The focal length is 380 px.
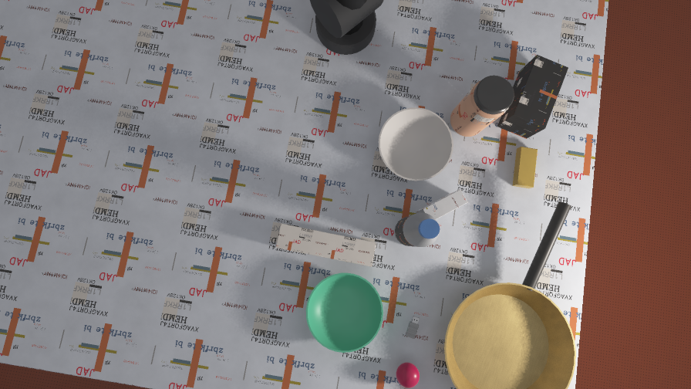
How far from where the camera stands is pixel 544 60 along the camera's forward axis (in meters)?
0.717

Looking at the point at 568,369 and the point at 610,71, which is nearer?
the point at 568,369

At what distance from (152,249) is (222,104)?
0.321 meters

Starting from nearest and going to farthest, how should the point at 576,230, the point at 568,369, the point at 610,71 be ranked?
the point at 568,369, the point at 576,230, the point at 610,71

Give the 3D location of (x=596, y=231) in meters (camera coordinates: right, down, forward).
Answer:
(1.059, 0.158, 1.584)

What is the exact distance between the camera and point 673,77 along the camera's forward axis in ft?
5.492

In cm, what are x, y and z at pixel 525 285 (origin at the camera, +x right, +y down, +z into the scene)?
(33.3, 16.9, 69.3)

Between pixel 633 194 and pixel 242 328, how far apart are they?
170.3 centimetres

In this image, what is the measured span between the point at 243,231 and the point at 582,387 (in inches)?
61.07

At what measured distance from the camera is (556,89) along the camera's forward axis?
2.331 ft

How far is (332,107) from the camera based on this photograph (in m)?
0.775

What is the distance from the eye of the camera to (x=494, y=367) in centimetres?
71.4

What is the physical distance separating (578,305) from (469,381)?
0.261m

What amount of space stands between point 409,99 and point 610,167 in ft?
4.317

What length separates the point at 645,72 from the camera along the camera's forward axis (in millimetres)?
1674

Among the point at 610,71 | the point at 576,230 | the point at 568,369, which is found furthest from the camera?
the point at 610,71

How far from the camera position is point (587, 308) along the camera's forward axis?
1.544m

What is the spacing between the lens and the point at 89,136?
75.9 centimetres

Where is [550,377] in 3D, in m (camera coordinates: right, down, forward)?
(0.382, 0.340, 0.700)

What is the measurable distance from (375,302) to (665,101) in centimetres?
176.8

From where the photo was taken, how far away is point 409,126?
764mm

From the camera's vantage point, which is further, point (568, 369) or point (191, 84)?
point (191, 84)
